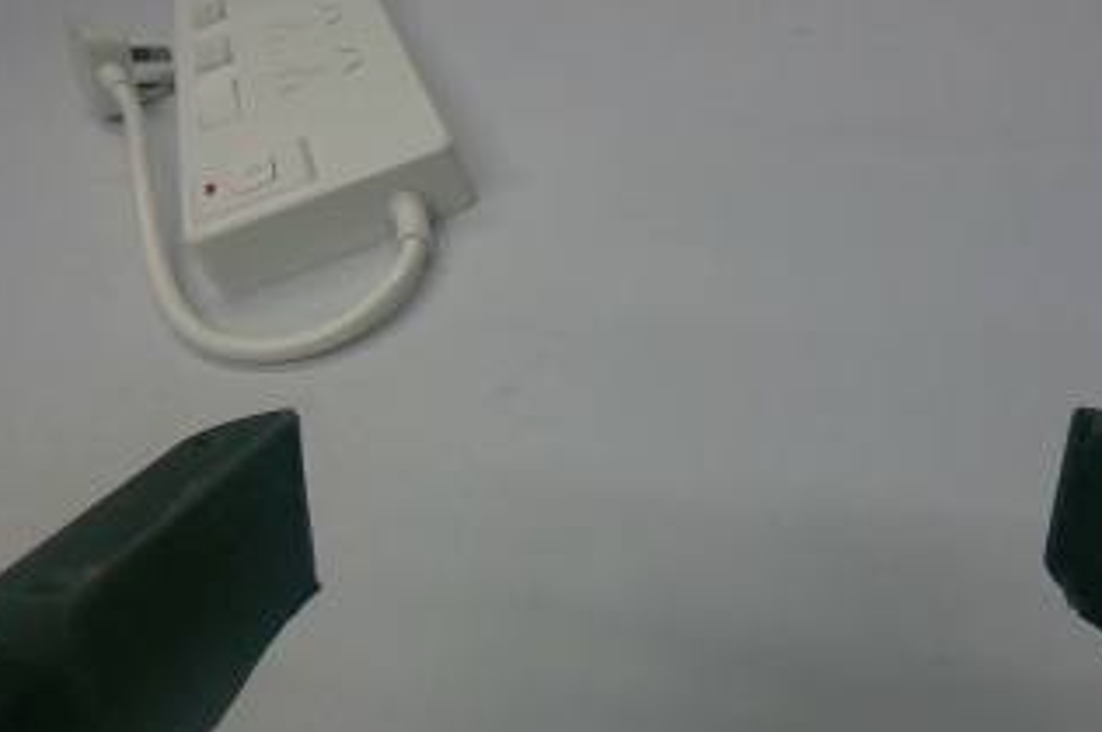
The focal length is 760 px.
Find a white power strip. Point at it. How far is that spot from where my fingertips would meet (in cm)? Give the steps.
Where the fingertips would meet: pixel (665, 430), depth ~ 11.2 cm
White power strip: pixel (312, 127), depth ~ 25.0 cm
Forward = object depth - fingertip depth = 25.0 - 11.2 = 13.8 cm
Right of the fingertips ~ -10.6 cm
Down from the fingertips ~ -9.2 cm
Straight-line distance = sqrt(forward**2 + right**2 + down**2) = sqrt(13.8**2 + (-10.6)**2 + (-9.2)**2) = 19.7 cm
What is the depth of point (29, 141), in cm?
33.4
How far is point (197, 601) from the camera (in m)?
0.070
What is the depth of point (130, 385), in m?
0.223
